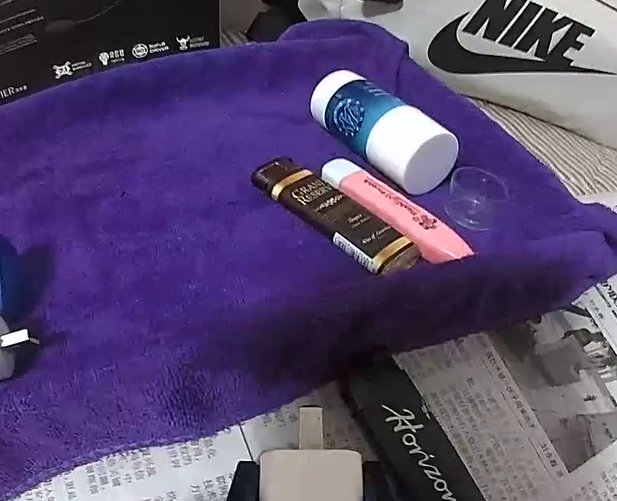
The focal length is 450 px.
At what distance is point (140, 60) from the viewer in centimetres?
32.4

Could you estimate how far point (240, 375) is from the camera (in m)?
0.116

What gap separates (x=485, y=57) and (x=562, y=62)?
58mm

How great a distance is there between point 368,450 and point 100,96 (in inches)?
9.37

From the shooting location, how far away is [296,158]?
224mm

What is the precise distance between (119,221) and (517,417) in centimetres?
18.0

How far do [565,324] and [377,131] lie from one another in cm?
11.8

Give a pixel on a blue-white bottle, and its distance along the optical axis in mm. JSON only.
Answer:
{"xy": [380, 122], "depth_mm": 200}

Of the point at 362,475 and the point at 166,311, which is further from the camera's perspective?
the point at 166,311

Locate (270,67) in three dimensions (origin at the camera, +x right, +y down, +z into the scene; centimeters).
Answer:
(-2.3, -11.8, 26.6)

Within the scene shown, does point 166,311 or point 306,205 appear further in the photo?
point 306,205

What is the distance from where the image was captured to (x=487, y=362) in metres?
0.152

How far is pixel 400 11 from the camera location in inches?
10.86

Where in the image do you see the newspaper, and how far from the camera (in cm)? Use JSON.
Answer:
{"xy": [569, 438], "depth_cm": 13.0}

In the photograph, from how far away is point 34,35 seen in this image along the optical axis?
267mm

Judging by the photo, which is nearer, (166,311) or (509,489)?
(509,489)

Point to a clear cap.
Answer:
(474,197)

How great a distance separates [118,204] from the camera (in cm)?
19.4

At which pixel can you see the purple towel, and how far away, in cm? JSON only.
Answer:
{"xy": [169, 220], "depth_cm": 18.7}

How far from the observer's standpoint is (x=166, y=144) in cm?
23.2

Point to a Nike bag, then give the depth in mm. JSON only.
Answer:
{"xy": [496, 2], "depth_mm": 257}

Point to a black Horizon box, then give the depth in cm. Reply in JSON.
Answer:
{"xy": [424, 467], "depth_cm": 11.1}

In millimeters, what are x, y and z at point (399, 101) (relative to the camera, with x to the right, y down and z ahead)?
(43, -74, 206)
